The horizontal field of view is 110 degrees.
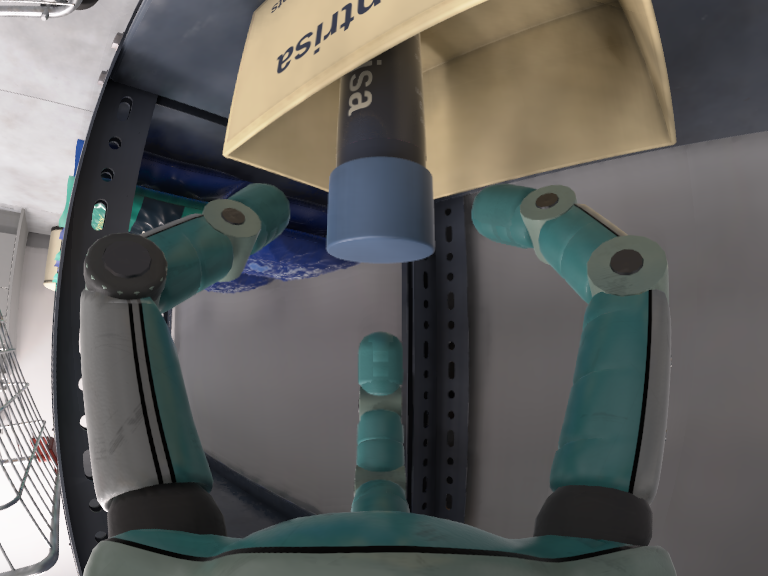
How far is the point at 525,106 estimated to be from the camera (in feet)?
0.674

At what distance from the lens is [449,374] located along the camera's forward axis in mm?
532

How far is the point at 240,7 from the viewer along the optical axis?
19.1 centimetres

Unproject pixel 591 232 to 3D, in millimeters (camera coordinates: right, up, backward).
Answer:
(47, 13, -81)

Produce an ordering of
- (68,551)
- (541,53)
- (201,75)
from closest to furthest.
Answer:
(541,53) < (201,75) < (68,551)

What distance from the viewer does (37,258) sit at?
1.948m

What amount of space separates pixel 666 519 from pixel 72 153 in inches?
71.17

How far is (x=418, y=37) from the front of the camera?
0.501ft

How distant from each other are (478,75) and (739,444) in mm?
428

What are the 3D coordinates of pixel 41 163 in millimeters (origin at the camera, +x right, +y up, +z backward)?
(-1348, 490, -1107)

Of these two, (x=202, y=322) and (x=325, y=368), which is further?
(x=202, y=322)

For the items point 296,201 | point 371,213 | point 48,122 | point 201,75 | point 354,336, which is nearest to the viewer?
point 371,213

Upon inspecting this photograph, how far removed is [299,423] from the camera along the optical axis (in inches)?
29.40

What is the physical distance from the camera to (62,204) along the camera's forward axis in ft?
5.057

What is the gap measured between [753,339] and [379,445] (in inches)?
15.86

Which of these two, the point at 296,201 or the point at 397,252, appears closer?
the point at 397,252

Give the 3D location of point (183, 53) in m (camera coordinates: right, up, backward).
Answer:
(-0.143, 0.167, -0.225)

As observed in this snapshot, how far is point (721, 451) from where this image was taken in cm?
28.4

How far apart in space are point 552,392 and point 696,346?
177 mm

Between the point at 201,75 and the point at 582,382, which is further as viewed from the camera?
the point at 201,75

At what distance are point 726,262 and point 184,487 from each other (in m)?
0.468

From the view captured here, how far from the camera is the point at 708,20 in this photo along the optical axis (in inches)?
6.19

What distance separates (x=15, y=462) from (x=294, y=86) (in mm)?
654
